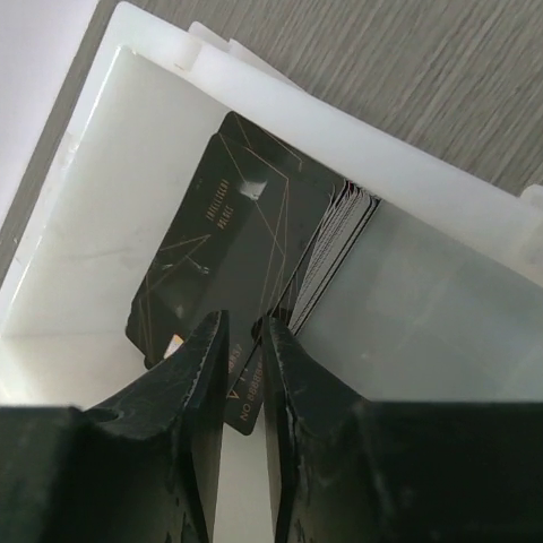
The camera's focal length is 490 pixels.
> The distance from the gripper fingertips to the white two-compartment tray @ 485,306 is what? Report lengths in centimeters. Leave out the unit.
7.5
